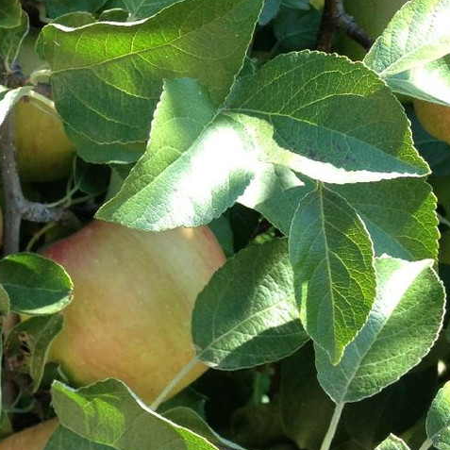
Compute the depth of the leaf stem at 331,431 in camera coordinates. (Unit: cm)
Approx. 55.6 centimetres

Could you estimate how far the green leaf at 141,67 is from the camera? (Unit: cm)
Approx. 51.1 centimetres

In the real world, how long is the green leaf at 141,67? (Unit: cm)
Approx. 7.2 centimetres

